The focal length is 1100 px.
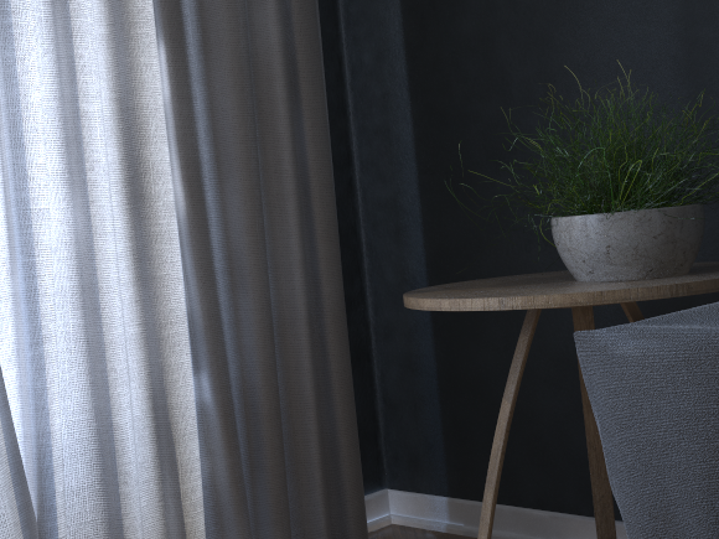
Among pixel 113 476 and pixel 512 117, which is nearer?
pixel 113 476

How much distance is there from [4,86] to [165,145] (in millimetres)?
341

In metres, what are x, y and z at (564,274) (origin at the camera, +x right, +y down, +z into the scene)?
(0.38, 0.01, 2.07)

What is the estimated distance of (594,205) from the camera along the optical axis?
1.73 m

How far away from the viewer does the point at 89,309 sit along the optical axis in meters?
1.91

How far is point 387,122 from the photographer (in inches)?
104

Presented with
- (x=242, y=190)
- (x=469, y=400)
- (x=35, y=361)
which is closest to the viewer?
(x=35, y=361)

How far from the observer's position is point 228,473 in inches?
83.1

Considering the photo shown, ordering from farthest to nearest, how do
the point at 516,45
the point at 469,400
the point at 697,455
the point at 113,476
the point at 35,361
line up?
the point at 469,400 → the point at 516,45 → the point at 113,476 → the point at 35,361 → the point at 697,455

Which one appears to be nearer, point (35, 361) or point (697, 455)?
point (697, 455)

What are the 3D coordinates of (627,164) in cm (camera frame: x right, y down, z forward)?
(41, -16, 175)

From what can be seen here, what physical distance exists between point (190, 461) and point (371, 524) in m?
0.77

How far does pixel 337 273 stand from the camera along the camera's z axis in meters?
2.35

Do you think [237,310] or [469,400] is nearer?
[237,310]

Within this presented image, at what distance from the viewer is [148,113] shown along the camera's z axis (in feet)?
6.56

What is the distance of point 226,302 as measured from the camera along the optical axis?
2182 millimetres

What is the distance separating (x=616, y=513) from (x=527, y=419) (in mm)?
268

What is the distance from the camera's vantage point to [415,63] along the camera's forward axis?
2569 millimetres

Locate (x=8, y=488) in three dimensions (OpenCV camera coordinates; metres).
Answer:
(-0.56, 0.35, 1.74)

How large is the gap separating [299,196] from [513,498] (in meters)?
0.84

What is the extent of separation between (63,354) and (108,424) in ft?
0.48

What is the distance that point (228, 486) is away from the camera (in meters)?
2.11

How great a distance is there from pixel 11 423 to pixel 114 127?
1.88ft
